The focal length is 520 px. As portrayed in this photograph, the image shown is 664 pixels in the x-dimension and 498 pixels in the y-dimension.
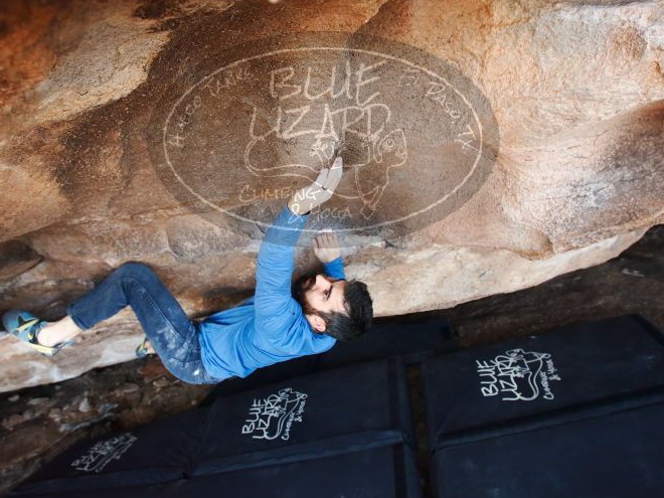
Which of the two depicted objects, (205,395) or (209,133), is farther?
(205,395)

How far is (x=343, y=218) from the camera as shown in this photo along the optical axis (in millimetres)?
1677

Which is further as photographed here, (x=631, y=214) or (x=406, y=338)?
(x=406, y=338)

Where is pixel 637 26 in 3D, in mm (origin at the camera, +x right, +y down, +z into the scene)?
(620, -452, 1072)

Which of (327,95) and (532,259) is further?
(532,259)

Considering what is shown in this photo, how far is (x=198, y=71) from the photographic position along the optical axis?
1.08 m

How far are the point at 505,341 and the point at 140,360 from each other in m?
1.69

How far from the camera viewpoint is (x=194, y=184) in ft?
4.60

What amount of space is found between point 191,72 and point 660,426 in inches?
66.0

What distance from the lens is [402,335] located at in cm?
249

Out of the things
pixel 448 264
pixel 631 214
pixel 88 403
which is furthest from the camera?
pixel 88 403

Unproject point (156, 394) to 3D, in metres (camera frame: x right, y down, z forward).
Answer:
(-0.84, 0.69, 2.48)

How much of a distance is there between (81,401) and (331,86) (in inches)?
75.4

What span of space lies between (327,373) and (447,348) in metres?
0.60

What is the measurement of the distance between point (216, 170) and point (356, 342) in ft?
4.48

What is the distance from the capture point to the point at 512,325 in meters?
2.46

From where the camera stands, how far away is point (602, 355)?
195 centimetres

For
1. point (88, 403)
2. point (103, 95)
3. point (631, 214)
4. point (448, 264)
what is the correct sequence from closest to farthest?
point (103, 95) → point (631, 214) → point (448, 264) → point (88, 403)

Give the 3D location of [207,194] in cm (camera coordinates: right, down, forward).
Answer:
(-35, -15, 146)

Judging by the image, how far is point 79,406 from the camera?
2307mm

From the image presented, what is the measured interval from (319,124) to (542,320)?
1.66 metres

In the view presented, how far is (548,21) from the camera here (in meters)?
1.06

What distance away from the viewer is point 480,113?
1.25m
